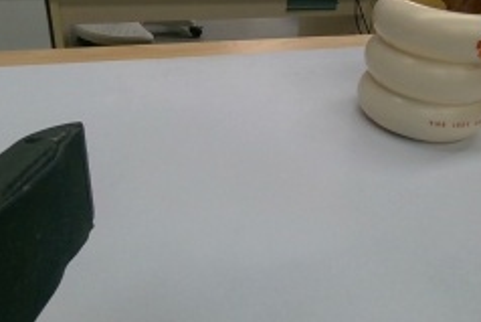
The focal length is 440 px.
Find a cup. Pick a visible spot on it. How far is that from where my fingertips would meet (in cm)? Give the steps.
Where the fingertips would meet: at (288, 140), depth ≈ 11.4 cm
Cup: at (433, 82), depth ≈ 30.6 cm
Ahead = object depth - fingertip depth = 30.6 - 11.4 = 19.2 cm
Right of the fingertips ≈ 11.8 cm
Down from the fingertips ≈ -2.8 cm
Distance = √(ahead² + right² + down²) = √(19.2² + 11.8² + (-2.8)²) = 22.7 cm
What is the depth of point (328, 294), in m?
0.20
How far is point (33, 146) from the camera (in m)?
0.08
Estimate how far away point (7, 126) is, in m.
0.31
